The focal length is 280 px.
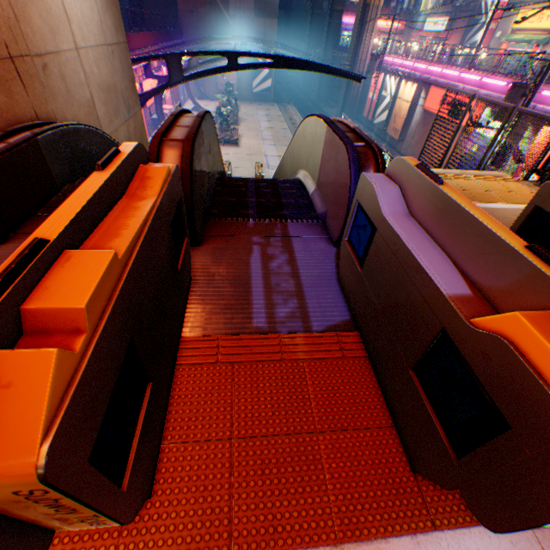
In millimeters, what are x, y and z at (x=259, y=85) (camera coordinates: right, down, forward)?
(-2107, -26550, 38531)

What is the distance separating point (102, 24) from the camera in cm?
588

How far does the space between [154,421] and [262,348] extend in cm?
89

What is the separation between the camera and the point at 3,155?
282cm

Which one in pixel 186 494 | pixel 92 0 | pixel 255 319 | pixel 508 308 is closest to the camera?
pixel 508 308

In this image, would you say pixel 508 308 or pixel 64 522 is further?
pixel 508 308

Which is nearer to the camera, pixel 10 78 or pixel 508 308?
pixel 508 308

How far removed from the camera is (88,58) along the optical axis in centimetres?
531

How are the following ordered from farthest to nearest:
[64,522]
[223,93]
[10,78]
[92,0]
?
1. [223,93]
2. [92,0]
3. [10,78]
4. [64,522]

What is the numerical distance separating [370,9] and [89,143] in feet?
120

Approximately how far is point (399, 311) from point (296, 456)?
1064mm

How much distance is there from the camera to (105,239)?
121 centimetres

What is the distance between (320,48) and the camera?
5172cm

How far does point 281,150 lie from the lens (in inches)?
982

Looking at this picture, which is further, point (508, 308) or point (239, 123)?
point (239, 123)

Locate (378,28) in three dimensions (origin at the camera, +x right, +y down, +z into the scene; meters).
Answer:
(20.22, -48.07, 53.69)

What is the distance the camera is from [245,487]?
4.86ft

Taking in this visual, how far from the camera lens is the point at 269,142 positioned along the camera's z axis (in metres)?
26.6

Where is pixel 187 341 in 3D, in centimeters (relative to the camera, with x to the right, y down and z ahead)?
(-68, 52, 213)

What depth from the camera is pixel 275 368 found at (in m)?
2.02

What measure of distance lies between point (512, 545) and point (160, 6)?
69130mm

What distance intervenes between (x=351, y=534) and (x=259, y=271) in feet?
6.62

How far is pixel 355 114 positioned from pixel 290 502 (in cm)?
4292
